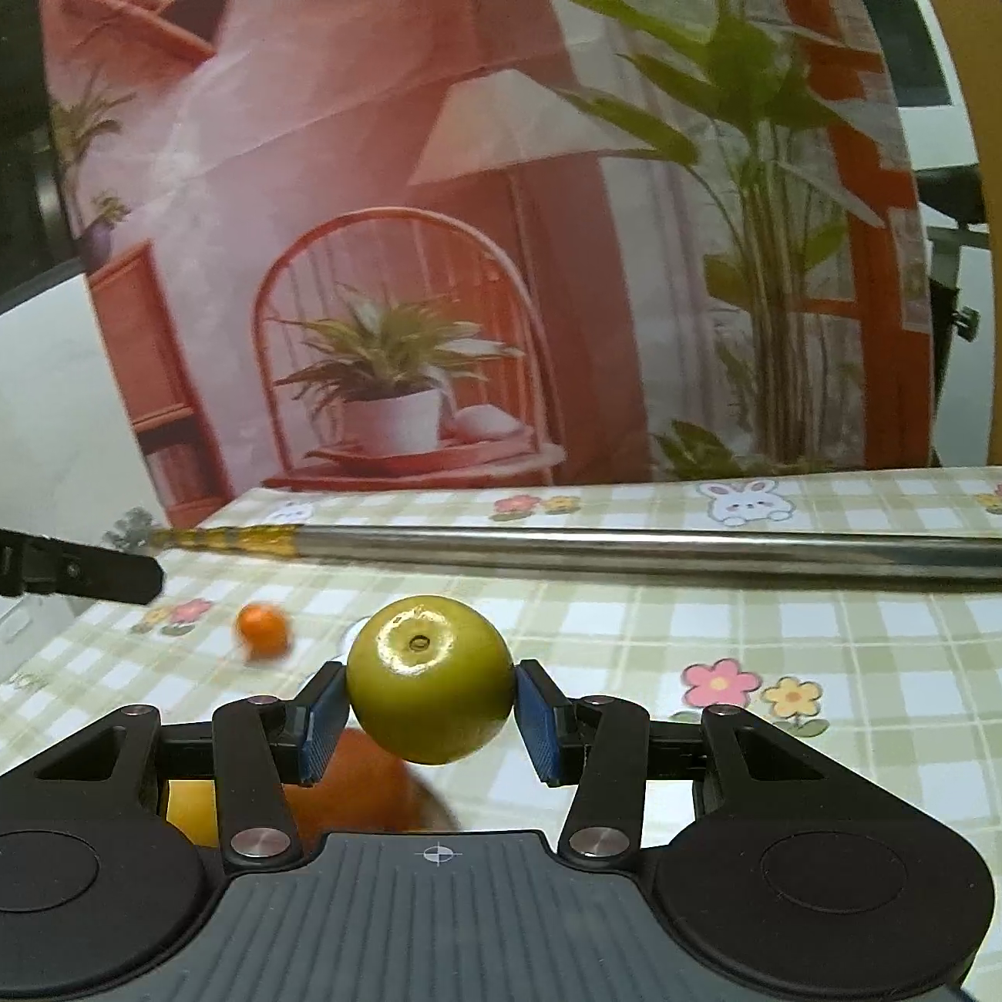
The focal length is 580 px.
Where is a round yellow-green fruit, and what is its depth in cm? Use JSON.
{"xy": [429, 669], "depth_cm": 12.6}
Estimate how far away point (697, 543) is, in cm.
33.8
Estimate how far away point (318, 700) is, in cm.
11.4
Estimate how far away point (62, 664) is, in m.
0.44
